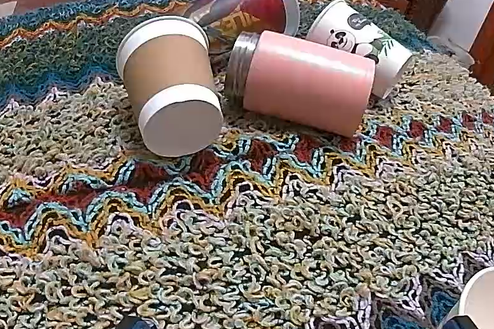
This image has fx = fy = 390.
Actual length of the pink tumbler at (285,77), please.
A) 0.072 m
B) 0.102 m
B) 0.102 m

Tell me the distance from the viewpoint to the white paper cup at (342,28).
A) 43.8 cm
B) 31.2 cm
B) 31.2 cm

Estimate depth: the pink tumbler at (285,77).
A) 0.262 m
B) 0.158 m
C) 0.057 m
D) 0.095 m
A) 0.262 m

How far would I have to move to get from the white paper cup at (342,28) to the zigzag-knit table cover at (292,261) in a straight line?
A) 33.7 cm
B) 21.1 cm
B) 21.1 cm

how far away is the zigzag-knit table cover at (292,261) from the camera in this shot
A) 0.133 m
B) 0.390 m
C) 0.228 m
C) 0.228 m

